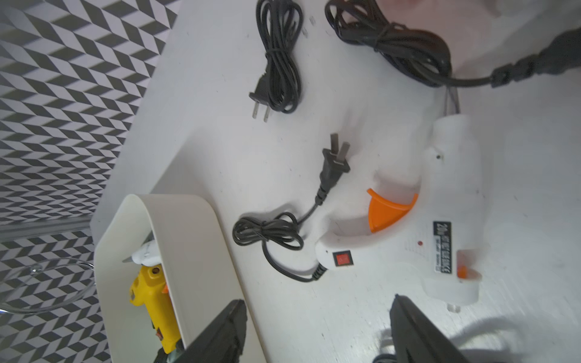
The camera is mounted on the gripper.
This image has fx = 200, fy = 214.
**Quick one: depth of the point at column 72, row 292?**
About 23.3 inches.

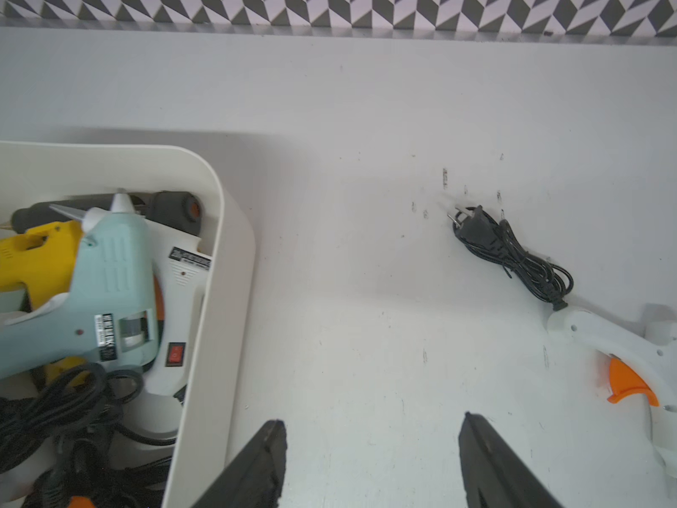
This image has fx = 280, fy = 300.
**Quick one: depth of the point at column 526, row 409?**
About 8.6 inches.

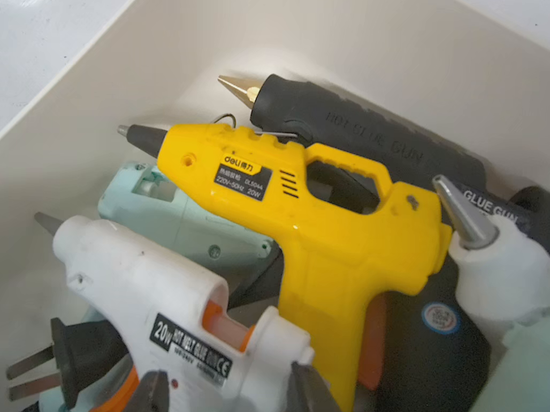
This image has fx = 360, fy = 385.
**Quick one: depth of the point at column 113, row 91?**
About 6.0 inches.

